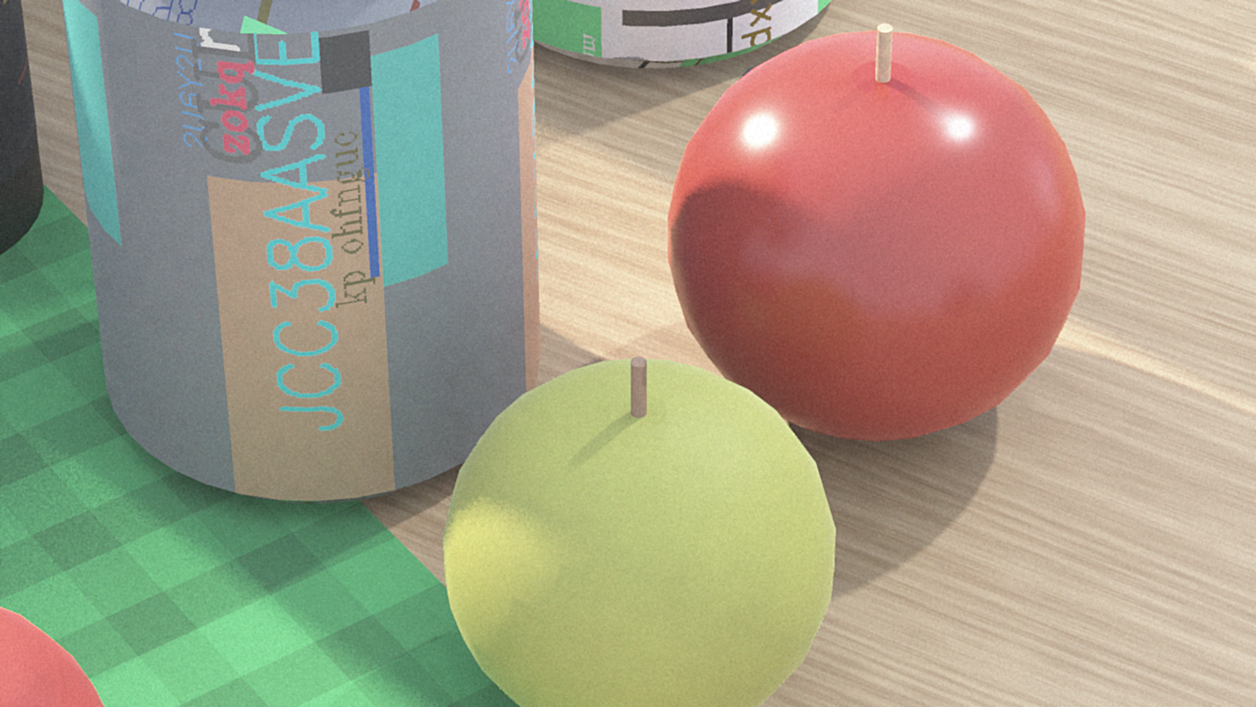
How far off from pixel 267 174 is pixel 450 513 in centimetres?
6.2

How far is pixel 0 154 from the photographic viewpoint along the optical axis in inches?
28.21

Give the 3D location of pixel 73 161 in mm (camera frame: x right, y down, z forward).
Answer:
(-107, -37, 751)

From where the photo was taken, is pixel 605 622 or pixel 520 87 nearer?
pixel 605 622

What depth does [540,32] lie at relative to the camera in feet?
2.526

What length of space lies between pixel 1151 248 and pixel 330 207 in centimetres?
17.8

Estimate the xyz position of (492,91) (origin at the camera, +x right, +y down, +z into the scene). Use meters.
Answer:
(-0.022, -0.043, 0.633)

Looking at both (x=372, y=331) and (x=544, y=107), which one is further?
(x=544, y=107)

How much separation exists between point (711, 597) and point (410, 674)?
70 mm

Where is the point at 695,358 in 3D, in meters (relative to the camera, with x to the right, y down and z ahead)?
(0.012, 0.001, 0.704)

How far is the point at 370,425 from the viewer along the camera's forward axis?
65.6cm

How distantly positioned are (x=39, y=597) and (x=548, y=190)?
141mm

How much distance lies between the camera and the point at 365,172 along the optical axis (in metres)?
0.624

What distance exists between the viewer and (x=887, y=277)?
642 mm

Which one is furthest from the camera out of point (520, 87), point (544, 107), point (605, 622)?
point (544, 107)

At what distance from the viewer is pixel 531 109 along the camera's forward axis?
0.654 m

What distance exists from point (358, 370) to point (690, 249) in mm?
60

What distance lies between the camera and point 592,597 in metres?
0.591

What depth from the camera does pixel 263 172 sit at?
2.038 ft

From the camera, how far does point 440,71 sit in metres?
0.620

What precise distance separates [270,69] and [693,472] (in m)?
0.091

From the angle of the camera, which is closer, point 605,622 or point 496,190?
point 605,622

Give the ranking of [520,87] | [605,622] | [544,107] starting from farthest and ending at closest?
[544,107] → [520,87] → [605,622]
